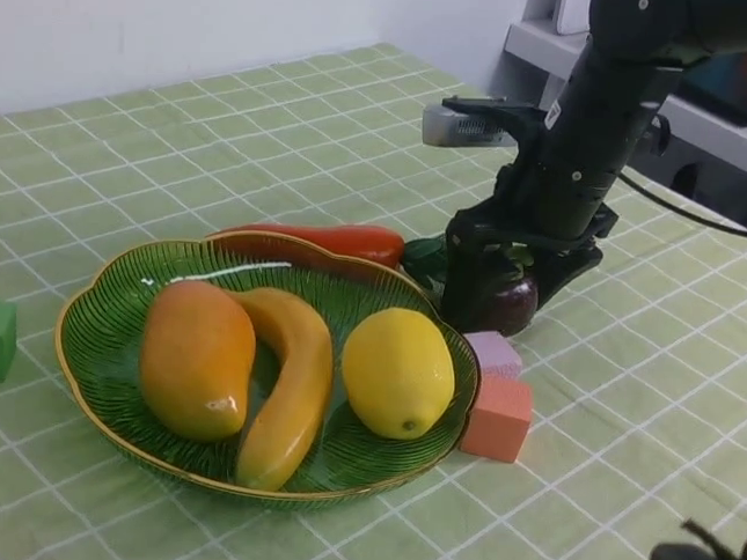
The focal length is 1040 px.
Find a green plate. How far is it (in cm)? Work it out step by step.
Pixel: (360, 464)
Edge pixels: (67, 304), (462, 431)
Size in pixels = sqrt((462 - 67)^2 + (431 - 304)^2) = 415 px
Real size ≈ 24.0 cm
Distance = focal length * real size / size in pixels = 1040 * 24.0 / 415 = 60.1 cm
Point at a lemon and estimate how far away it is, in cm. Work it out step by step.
Pixel: (396, 354)
Edge pixels: (377, 312), (418, 436)
Size in pixels = sqrt((418 - 377)^2 + (436 - 312)^2) = 131 px
Real size ≈ 7.7 cm
Distance = focal length * real size / size in pixels = 1040 * 7.7 / 131 = 61.1 cm
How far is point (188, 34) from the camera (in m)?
0.932
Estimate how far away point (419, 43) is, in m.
1.155
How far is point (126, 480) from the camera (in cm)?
56.4
